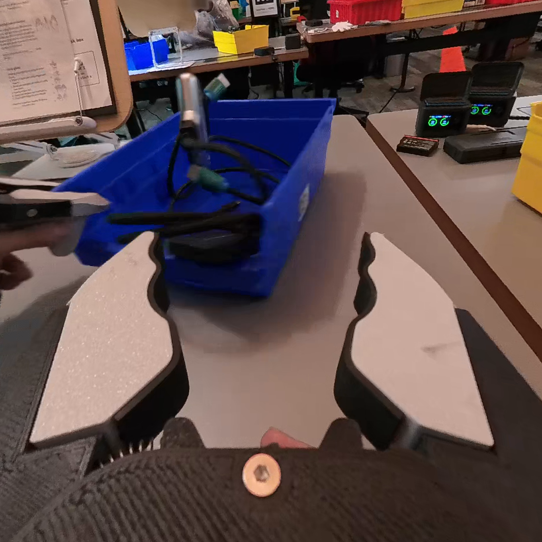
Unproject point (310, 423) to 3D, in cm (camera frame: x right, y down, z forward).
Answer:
(2.5, 9.7, 21.5)

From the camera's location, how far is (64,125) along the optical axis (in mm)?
459

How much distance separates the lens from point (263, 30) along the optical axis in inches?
62.22

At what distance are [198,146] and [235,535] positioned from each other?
0.942 ft

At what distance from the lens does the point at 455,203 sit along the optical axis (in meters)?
0.393

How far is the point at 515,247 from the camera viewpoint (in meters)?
0.325

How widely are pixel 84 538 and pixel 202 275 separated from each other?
9.28 inches

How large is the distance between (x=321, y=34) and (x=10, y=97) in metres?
1.416

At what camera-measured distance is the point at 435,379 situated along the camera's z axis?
0.072 metres

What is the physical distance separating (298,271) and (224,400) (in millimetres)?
143

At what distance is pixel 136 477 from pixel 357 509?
0.033 m

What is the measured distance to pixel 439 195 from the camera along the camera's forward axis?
1.337 feet

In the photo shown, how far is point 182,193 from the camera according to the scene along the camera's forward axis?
432 mm

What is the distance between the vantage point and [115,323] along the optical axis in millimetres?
82

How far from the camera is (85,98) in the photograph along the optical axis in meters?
0.464

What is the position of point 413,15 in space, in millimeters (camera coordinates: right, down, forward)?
(679, -1228, 1473)

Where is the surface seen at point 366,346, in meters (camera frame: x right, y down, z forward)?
(0.023, 0.017, 0.078)
